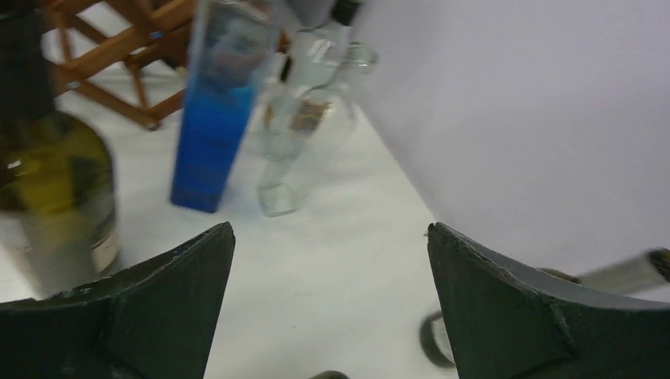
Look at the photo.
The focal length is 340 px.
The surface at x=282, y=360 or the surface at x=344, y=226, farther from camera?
the surface at x=344, y=226

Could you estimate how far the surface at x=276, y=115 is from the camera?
475 millimetres

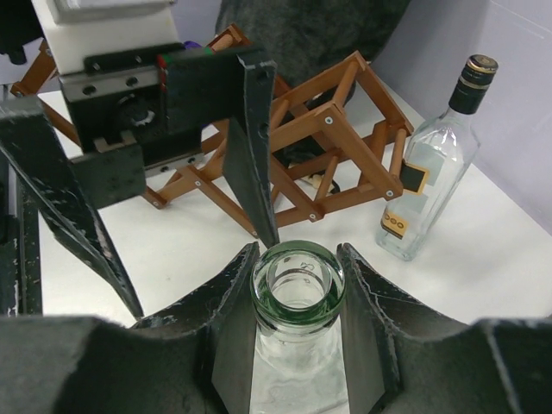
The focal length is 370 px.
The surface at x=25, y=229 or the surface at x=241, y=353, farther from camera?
the surface at x=25, y=229

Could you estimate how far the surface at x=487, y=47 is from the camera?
595 millimetres

